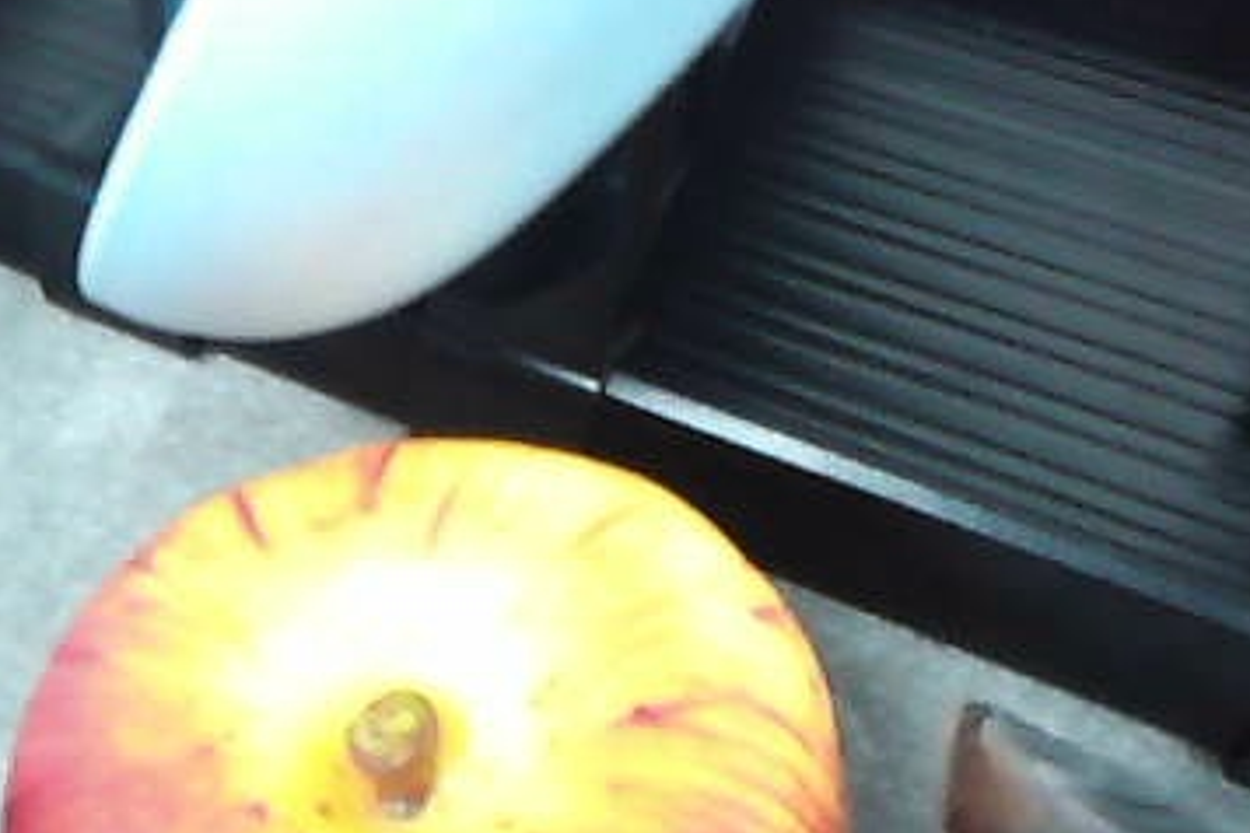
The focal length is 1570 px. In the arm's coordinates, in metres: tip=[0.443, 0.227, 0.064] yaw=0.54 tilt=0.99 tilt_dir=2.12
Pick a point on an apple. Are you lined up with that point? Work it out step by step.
Apple: pixel (425, 831)
Spot straight below the gripper: (408, 747)
Offset right in the image ≈ 0.002 m
Offset up in the image ≈ -0.016 m
Image right, in the arm's axes = (cos(yaw), sin(yaw)) = (cos(0.54), sin(0.54)) = (0.858, 0.514)
Image up, in the arm's axes = (-sin(yaw), cos(yaw)) = (-0.514, 0.858)
Move = offset right × image right + offset up × image up = 0.002 × (0.858, 0.514) + (-0.016) × (-0.514, 0.858) = (0.010, -0.013) m
New position = tip + move = (0.443, 0.227) + (0.010, -0.013) = (0.453, 0.214) m
Distance to move = √(0.010² + (-0.013)²) = 0.016 m
Lined up (within 0.02 m)? 0.016 < 0.02, so yes
